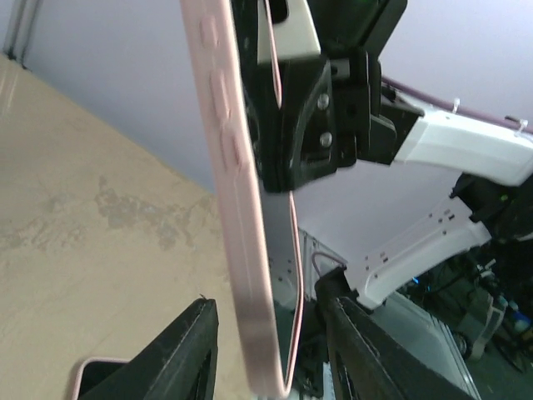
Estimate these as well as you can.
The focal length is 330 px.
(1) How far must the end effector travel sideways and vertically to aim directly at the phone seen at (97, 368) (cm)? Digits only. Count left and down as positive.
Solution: [+18.1, +23.1]
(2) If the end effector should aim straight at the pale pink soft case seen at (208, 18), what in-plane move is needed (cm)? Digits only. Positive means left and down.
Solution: [+1.5, -7.7]
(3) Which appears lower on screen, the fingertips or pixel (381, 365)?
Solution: pixel (381, 365)
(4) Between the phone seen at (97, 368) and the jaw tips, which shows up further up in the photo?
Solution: the jaw tips
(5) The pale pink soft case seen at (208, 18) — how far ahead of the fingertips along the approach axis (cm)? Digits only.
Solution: 1.4
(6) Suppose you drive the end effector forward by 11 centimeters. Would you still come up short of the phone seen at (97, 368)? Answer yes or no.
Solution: yes
